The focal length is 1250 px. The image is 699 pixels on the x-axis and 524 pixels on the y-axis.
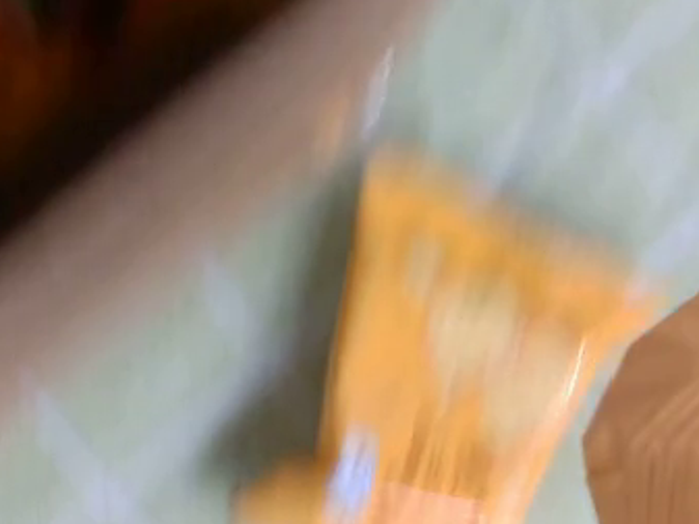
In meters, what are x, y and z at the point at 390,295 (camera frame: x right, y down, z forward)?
(0.009, 0.008, 0.287)

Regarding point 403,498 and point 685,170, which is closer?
point 403,498

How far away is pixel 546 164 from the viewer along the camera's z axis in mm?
302

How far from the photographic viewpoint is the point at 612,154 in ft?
0.993

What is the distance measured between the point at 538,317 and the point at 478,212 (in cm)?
3.1

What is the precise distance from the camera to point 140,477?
0.295 metres

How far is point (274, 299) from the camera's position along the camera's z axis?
298 mm

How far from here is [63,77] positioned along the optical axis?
0.944ft

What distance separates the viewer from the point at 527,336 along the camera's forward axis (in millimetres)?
286

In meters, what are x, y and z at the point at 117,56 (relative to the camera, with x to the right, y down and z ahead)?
(-0.054, -0.048, 0.289)

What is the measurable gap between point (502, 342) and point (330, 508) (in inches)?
2.11

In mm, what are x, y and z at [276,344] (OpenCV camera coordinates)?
(-17, 20, 298)

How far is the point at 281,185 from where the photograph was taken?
297 millimetres

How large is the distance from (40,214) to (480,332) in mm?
105

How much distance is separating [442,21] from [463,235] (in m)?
0.055

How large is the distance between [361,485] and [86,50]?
0.118 m

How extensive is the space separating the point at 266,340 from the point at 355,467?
0.128ft

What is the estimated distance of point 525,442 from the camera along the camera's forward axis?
27.8 centimetres

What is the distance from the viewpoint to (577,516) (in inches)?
11.83
